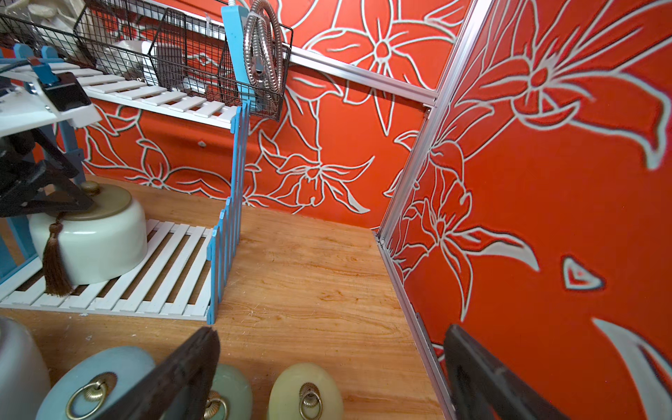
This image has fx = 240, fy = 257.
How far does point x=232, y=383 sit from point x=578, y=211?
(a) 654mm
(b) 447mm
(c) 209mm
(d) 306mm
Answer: b
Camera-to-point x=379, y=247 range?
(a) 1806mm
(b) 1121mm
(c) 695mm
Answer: c
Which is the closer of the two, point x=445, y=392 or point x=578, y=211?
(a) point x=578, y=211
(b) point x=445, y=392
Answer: a
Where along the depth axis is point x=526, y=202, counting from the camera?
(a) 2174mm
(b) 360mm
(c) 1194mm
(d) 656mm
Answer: b
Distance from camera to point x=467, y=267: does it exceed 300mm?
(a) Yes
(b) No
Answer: a
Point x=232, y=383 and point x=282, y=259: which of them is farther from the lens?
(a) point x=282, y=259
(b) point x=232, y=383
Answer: a
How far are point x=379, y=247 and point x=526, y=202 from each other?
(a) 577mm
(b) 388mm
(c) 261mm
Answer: b
